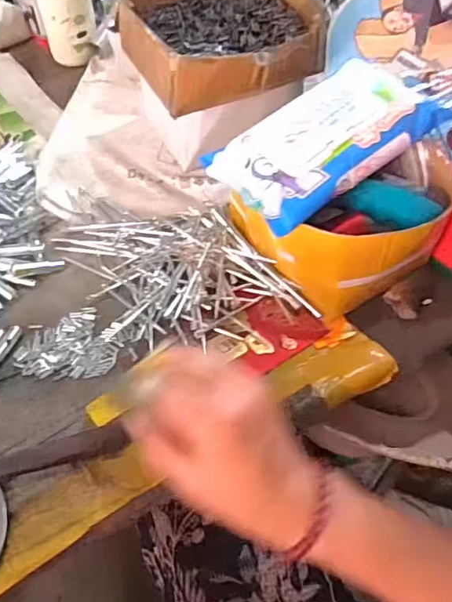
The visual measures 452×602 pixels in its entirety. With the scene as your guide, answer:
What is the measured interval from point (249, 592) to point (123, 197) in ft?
1.333

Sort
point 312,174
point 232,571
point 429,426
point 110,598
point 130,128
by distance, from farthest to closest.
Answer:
point 110,598 > point 429,426 > point 130,128 > point 232,571 > point 312,174

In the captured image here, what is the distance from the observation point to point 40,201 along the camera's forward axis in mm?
527

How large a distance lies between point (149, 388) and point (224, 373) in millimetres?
51

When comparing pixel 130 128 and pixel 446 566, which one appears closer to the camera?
pixel 446 566

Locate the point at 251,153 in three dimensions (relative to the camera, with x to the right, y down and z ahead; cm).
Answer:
(1.8, -11.9, 42.3)

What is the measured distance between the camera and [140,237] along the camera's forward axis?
51.9 cm

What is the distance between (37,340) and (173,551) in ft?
0.754

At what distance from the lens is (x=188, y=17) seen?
54.4 cm

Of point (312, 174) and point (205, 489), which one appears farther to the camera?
point (312, 174)

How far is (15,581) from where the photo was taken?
0.342 meters

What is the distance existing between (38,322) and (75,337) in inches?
1.98

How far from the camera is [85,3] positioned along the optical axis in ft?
2.153

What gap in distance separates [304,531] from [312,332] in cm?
18.3

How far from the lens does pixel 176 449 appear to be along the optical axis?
12.30 inches

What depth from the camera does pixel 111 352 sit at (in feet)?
1.472

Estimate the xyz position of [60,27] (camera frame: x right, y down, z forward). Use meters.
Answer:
(-0.217, -0.355, 0.659)

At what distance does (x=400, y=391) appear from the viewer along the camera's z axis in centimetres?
68.8

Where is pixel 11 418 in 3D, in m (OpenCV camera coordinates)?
(-0.182, 0.099, 0.413)

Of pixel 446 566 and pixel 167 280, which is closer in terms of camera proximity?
pixel 446 566

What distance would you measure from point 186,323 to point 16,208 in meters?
0.227

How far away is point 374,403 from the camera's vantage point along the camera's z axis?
66.8 cm

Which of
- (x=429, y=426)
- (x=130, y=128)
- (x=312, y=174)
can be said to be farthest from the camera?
(x=429, y=426)
